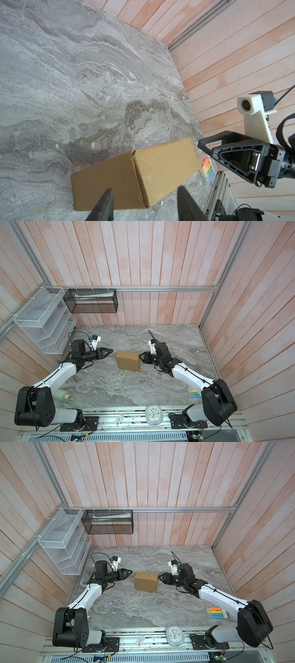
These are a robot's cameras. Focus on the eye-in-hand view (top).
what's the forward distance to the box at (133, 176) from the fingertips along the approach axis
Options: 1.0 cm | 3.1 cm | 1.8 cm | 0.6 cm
3.1 cm
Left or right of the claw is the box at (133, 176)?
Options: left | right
left
